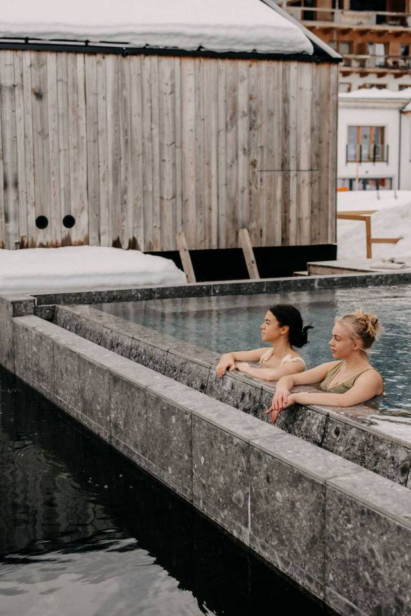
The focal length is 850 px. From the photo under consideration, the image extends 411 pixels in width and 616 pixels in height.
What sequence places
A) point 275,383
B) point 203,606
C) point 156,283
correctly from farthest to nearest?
1. point 156,283
2. point 275,383
3. point 203,606

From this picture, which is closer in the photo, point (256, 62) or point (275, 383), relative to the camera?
point (275, 383)

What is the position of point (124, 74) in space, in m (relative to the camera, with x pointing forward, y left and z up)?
(10.81, 1.04, 2.98)

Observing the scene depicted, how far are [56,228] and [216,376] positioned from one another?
6.12 metres

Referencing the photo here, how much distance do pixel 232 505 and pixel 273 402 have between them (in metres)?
0.61

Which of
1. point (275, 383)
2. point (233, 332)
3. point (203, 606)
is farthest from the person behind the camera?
point (233, 332)

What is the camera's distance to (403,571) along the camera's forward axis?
281cm

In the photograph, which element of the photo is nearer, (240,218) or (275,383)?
(275,383)

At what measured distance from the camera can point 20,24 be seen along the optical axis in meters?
10.3

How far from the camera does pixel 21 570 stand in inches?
144

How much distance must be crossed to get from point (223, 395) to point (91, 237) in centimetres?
622

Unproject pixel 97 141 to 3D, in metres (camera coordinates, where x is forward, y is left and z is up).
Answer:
(10.80, 1.37, 2.12)

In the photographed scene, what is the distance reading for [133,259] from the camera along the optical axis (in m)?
10.6

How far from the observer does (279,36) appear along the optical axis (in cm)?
1138

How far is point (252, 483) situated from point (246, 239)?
7883mm

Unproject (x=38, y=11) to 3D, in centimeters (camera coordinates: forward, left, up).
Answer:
(1064, 209, 372)

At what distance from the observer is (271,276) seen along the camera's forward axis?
11773 millimetres

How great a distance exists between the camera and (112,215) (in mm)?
10953

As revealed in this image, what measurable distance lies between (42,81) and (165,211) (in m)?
2.24

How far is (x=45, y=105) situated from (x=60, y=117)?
0.24m

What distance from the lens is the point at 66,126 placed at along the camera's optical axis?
10.6 m

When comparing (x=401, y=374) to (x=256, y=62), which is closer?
(x=401, y=374)

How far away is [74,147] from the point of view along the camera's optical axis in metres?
10.7
